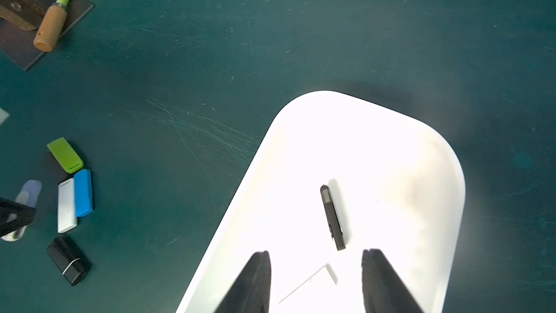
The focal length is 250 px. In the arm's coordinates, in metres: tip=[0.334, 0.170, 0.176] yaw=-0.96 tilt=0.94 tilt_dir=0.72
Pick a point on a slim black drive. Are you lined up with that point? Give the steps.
Slim black drive: at (331, 216)
Spot straight below the gripper: (333, 268)
Offset right in the image ≈ 0.000 m
Offset up in the image ≈ 0.042 m
Image right, in the arm's axes = (cos(yaw), sin(yaw)) = (cos(-0.96), sin(-0.96)) = (0.574, -0.819)
Image up, in the arm's axes = (-sin(yaw), cos(yaw)) = (0.819, 0.574)
Move = offset right × image right + offset up × image up = 0.000 × (0.574, -0.819) + 0.042 × (0.819, 0.574) = (0.034, 0.024) m
Goal = tip + move = (0.334, 0.170) + (0.034, 0.024) = (0.368, 0.194) m
Distance to move = √(0.034² + 0.024²) = 0.042 m
Lined up (within 0.02 m)? 0.042 ≥ 0.02, so no
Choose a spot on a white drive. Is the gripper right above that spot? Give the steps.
White drive: at (309, 286)
Spot straight below the gripper: (333, 268)
Offset right in the image ≈ -0.023 m
Offset up in the image ≈ -0.016 m
Image right, in the arm's axes = (cos(yaw), sin(yaw)) = (cos(-0.96), sin(-0.96)) = (0.574, -0.819)
Image up, in the arm's axes = (-sin(yaw), cos(yaw)) = (0.819, 0.574)
Move = offset right × image right + offset up × image up = -0.023 × (0.574, -0.819) + (-0.016) × (0.819, 0.574) = (-0.026, 0.010) m
Goal = tip + move = (0.334, 0.170) + (-0.026, 0.010) = (0.308, 0.180) m
Distance to move = √((-0.026)² + 0.010²) = 0.028 m
Lined up (within 0.02 m)? 0.028 ≥ 0.02, so no
